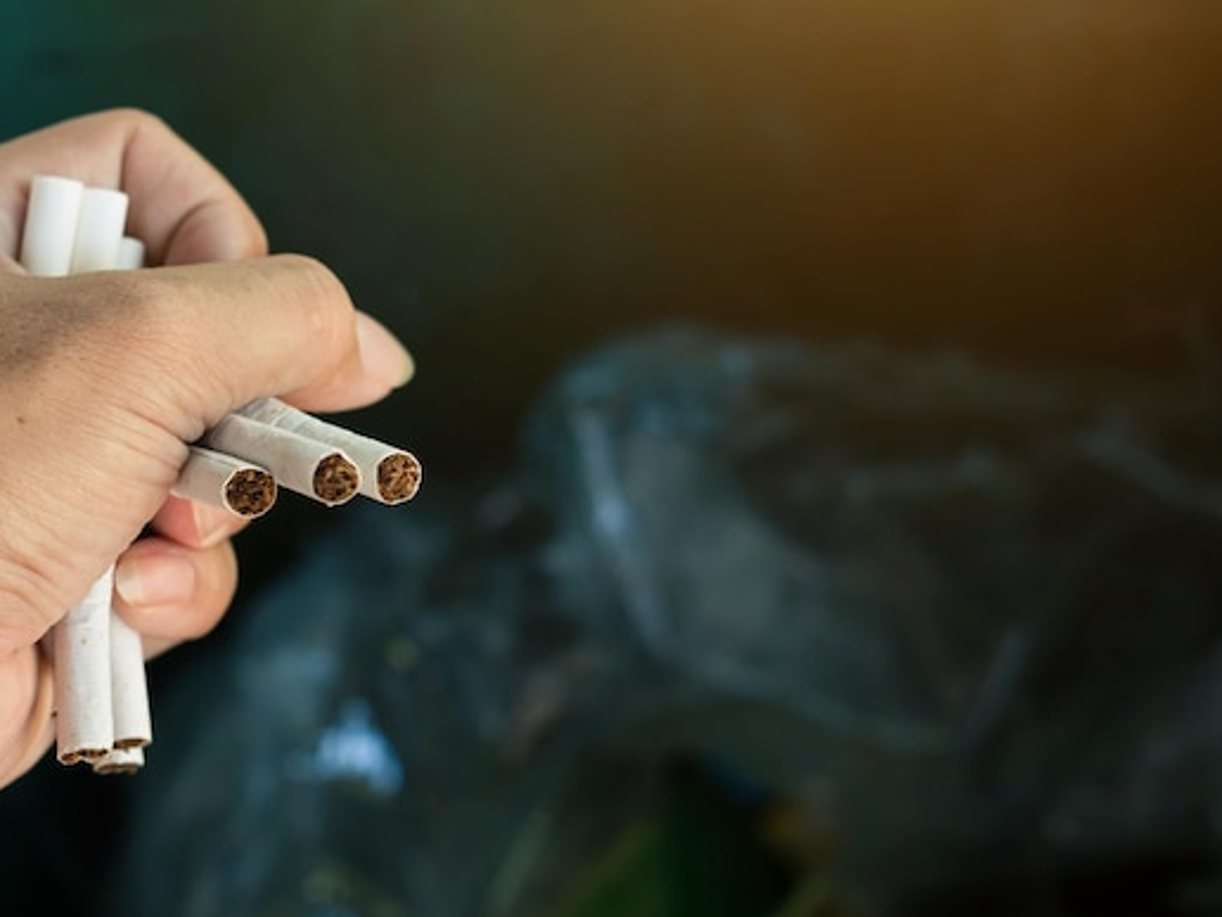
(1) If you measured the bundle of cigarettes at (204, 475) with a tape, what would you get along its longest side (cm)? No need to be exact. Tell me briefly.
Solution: close to 8 cm
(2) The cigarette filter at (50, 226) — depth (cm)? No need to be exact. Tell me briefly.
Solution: 34 cm, roughly.
